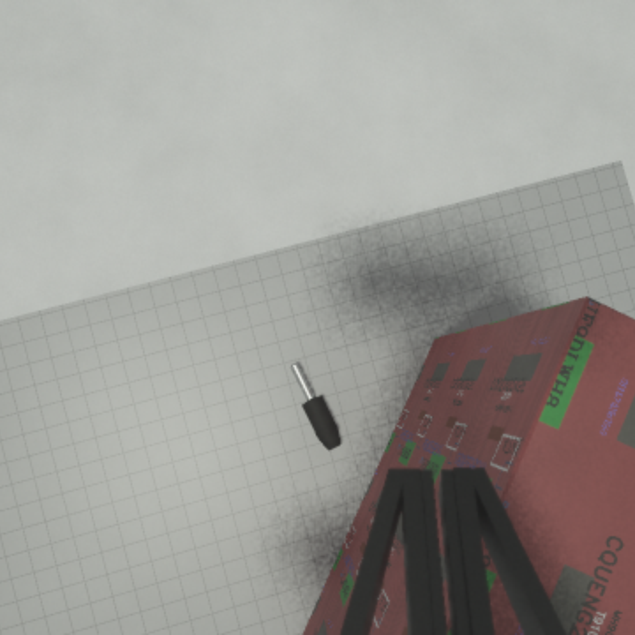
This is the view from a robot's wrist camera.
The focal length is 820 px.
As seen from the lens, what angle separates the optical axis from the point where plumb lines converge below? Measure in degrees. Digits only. 5
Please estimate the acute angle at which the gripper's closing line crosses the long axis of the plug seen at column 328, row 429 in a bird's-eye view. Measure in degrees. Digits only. 64
